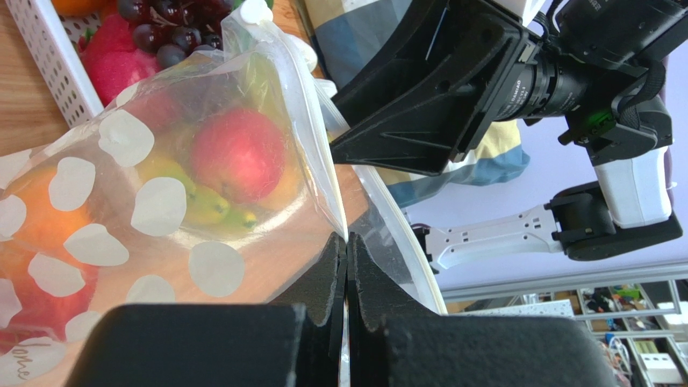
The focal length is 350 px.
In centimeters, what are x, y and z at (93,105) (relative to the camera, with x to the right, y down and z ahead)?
(-18.2, -6.5, 24.6)

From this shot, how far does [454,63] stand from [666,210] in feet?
1.204

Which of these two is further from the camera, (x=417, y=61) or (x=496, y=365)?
(x=417, y=61)

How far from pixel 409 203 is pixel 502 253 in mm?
281

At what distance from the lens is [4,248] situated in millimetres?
215

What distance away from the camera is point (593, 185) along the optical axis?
0.477 metres

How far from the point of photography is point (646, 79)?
9.33 inches

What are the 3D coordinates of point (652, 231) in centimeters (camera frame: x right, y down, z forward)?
(35.9, 4.1, 40.8)

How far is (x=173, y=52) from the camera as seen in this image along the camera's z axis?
23.8cm

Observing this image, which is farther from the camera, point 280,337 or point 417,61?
point 417,61

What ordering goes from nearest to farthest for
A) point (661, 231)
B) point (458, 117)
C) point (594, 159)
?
point (458, 117) < point (594, 159) < point (661, 231)

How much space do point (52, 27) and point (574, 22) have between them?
1.128 ft

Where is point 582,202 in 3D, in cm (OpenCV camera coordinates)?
(31.6, 0.8, 46.7)

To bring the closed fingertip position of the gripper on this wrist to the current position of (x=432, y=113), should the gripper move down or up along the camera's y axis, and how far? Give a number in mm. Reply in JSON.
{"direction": "up", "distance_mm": 69}

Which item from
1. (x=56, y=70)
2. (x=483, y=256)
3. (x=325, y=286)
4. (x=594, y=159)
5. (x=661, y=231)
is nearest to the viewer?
(x=325, y=286)

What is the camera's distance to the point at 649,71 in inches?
9.18

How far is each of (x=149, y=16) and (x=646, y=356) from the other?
167.68 inches

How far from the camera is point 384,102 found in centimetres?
24.2

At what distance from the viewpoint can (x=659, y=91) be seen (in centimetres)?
24.0

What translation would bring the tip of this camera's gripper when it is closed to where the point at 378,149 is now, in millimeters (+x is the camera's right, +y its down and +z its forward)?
(19, -49, 70)

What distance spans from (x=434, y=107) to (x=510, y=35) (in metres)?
0.052

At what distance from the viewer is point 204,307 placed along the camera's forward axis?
33 millimetres

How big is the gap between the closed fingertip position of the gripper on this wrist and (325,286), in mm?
62

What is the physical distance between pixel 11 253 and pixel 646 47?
0.416m

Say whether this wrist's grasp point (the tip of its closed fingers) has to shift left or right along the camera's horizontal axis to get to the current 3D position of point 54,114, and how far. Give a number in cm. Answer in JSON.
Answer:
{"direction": "left", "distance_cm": 25.5}

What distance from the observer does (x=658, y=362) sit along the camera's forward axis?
303.2cm
